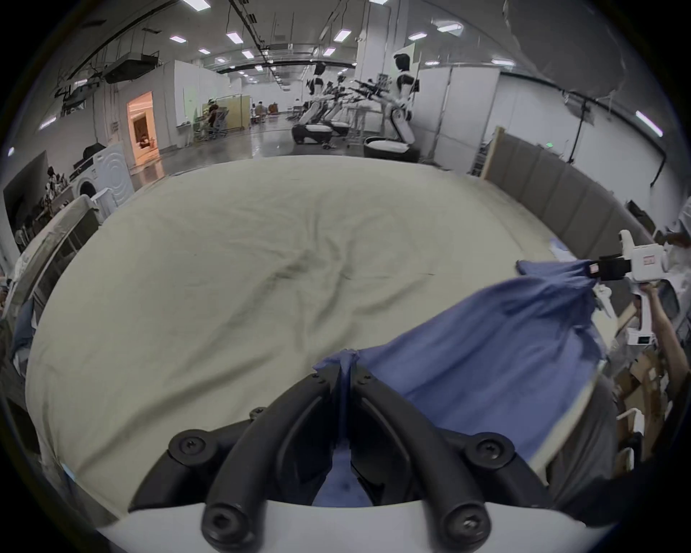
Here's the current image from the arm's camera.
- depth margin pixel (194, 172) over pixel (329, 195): 18 centimetres
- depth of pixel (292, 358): 20 centimetres
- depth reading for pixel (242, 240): 34 centimetres
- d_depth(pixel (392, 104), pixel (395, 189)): 111 centimetres
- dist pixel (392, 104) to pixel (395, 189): 203 centimetres
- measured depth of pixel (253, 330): 22 centimetres
